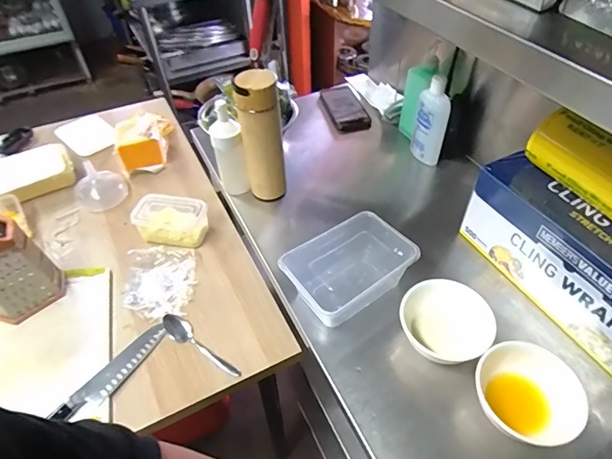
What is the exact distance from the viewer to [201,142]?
3.120 ft

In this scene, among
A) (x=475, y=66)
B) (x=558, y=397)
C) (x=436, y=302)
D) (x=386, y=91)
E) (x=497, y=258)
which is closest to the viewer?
(x=558, y=397)

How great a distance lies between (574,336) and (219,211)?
756 mm

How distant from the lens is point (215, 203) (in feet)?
3.367

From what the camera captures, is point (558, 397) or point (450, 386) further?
point (450, 386)

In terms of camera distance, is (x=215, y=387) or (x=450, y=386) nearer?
(x=450, y=386)

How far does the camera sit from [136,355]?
0.736m

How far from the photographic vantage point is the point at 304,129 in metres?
0.994

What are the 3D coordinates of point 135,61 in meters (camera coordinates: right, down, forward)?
(-0.927, -0.913, 2.296)

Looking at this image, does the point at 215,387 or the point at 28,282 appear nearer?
the point at 215,387

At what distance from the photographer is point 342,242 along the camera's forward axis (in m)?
0.625

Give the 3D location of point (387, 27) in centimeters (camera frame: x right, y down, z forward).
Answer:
(19.8, -49.2, 100.9)

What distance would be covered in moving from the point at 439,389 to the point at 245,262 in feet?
1.458

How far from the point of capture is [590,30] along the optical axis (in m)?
0.393

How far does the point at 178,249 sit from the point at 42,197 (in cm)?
40.4

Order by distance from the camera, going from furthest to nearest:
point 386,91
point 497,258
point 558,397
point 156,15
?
point 156,15, point 386,91, point 497,258, point 558,397

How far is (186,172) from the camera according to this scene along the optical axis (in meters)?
1.076

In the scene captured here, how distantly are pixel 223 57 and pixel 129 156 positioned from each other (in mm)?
1103

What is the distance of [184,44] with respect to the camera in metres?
1.823

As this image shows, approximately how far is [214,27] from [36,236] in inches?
52.16

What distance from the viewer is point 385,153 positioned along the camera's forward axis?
0.929 meters

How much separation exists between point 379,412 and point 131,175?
33.57 inches

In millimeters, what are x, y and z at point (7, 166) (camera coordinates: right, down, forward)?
(-759, -160, 1083)
